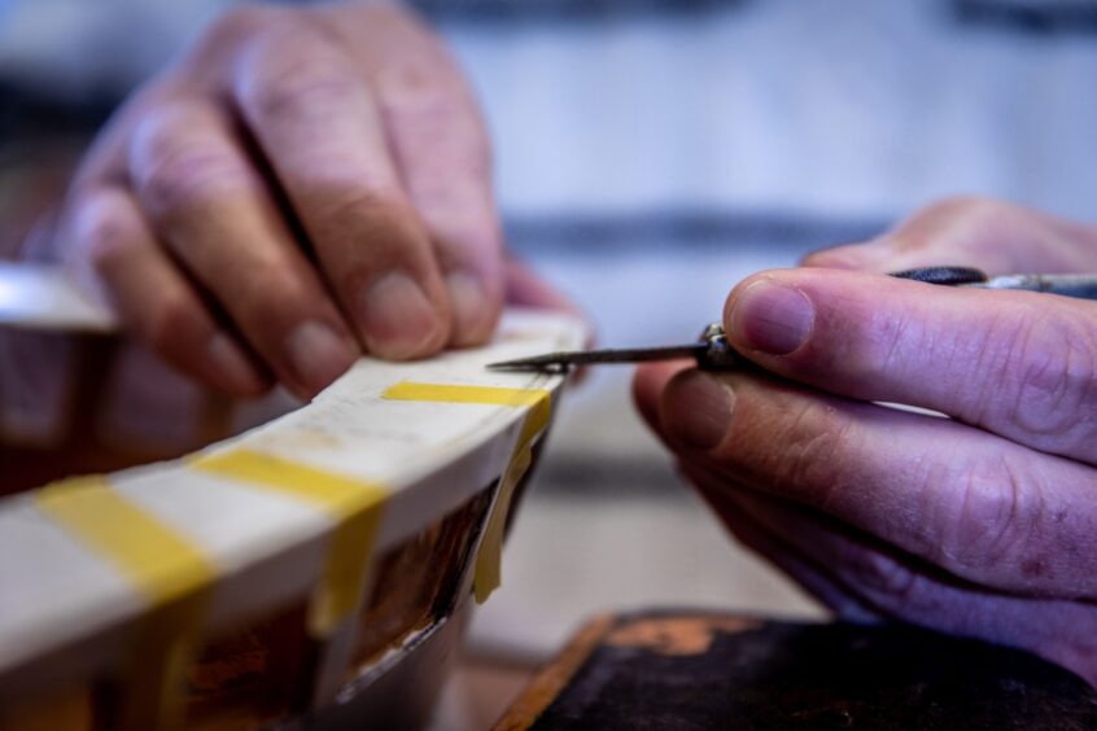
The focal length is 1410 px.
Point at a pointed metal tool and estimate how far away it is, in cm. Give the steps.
Position in the image: (698, 351)
Edge pixels: (488, 367), (742, 357)
Span in the image = √((742 − 488)² + (367 − 357)²) = 254 px
Actual span ≈ 5.0 cm
Depth = focal length × actual span ÷ span in the image = 1410 × 5.0 ÷ 254 = 27.8 cm
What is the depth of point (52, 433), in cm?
40.6
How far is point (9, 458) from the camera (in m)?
0.403
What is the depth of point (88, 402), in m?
0.408
